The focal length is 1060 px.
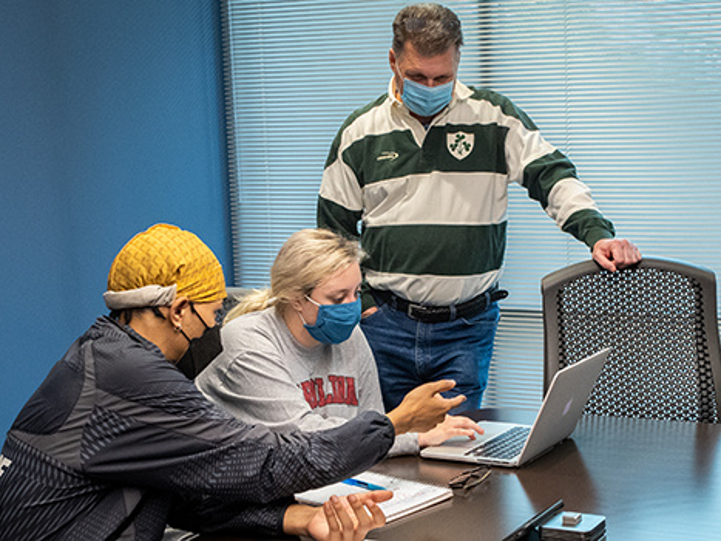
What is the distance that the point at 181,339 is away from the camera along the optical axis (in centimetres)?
186

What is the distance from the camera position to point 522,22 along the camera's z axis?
3.82m

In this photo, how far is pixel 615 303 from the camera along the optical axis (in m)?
2.70

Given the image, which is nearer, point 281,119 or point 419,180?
point 419,180

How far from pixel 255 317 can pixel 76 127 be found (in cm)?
160

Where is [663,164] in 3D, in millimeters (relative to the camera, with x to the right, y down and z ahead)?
(1062, -372, 3669)

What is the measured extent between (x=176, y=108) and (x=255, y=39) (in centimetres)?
45

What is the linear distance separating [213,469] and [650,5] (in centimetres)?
259

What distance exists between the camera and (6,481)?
1.70 metres

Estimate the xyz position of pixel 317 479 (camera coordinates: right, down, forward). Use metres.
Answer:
(-0.07, 0.34, 1.72)

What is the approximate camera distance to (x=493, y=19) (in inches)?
152

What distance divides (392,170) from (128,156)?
1246 millimetres

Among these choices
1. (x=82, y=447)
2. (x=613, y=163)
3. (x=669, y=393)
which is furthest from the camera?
(x=613, y=163)

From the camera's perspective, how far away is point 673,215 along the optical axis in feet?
12.1

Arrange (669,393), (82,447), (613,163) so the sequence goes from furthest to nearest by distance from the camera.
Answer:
(613,163)
(669,393)
(82,447)

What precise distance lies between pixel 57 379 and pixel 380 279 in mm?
1440

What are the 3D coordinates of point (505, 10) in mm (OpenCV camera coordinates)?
(530, -950, 3847)

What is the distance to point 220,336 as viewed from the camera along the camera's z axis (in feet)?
8.34

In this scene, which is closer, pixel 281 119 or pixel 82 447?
pixel 82 447

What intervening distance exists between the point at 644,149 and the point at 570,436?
5.56 ft

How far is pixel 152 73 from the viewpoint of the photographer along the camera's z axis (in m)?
3.97

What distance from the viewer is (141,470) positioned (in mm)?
1677

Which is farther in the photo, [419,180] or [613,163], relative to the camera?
[613,163]
